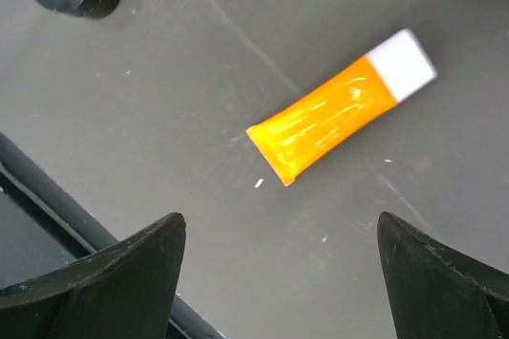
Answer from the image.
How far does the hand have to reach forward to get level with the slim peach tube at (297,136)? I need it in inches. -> ~3.5 in
